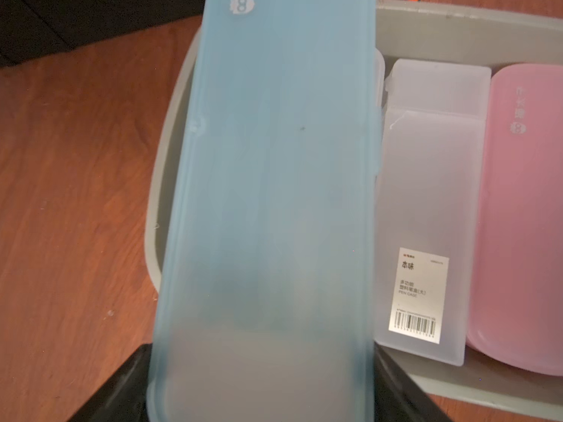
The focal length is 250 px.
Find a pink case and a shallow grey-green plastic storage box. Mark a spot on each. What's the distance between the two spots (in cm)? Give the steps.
Pink case: at (540, 202), depth ≈ 19.1 cm
Shallow grey-green plastic storage box: at (494, 39), depth ≈ 20.4 cm
Offset across the image ≈ 12.5 cm
Depth offset = 20.4 − 19.1 = 1.3 cm
Distance = √(offset across the image² + depth offset²) = √(12.5² + 1.3²) = 12.6 cm
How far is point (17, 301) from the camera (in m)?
0.248
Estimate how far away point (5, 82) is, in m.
0.286
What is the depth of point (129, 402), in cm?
7.6
